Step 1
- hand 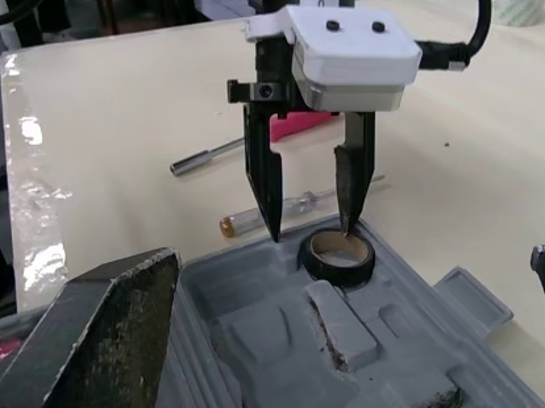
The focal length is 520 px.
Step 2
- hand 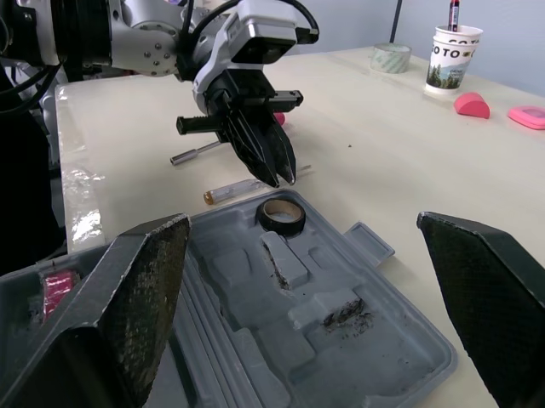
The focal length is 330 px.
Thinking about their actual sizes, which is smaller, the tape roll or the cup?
tape roll
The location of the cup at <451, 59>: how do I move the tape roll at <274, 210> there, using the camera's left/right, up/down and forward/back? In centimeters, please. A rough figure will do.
right by 29, then up by 24, then forward by 24
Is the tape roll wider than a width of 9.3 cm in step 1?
no
